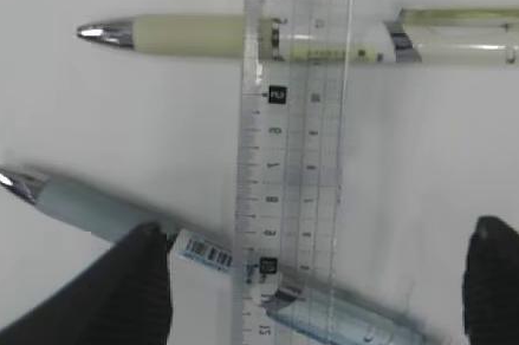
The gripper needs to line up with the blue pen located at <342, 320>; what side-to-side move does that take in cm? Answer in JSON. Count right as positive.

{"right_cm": 1}

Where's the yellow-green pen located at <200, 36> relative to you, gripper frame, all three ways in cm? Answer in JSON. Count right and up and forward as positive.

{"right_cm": -3, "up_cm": 3, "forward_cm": 6}

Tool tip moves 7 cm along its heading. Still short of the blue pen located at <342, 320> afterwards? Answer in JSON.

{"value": false}

